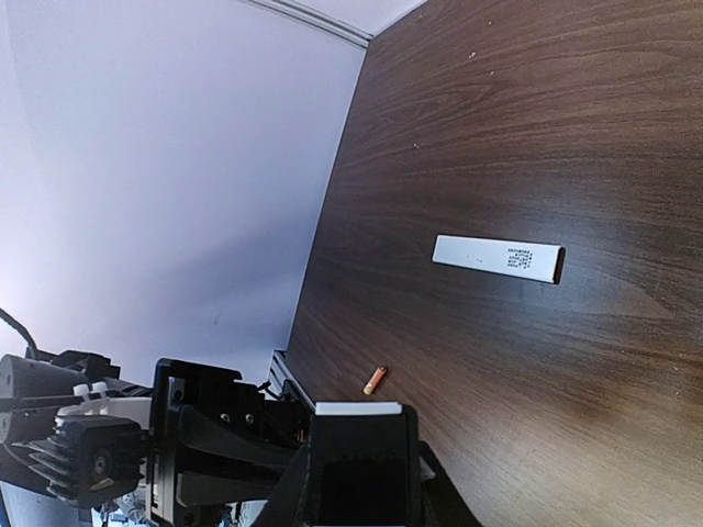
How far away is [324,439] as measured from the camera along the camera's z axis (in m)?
0.07

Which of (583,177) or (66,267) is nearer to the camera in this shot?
(583,177)

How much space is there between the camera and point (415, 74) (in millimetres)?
507

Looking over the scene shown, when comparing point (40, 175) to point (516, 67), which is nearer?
point (516, 67)

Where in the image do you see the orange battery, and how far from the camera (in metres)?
(375, 380), 0.425 metres

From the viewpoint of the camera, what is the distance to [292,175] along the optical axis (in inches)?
29.09

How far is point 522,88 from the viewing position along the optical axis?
315mm

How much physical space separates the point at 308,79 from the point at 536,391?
71.6cm

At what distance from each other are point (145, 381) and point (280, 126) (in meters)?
0.60

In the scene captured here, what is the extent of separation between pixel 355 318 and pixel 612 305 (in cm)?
35.5

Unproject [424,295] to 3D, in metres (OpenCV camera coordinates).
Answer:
(0.072, 0.037, 0.391)

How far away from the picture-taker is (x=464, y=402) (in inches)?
12.09

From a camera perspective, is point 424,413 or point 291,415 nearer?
point 424,413

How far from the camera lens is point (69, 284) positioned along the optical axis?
0.57m

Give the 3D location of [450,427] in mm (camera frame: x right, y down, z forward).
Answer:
(87, 154, 314)

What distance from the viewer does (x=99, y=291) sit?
605 mm

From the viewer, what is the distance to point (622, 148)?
217mm

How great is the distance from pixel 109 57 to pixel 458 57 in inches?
25.12

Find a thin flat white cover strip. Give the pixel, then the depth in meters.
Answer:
(498, 258), 0.308 meters
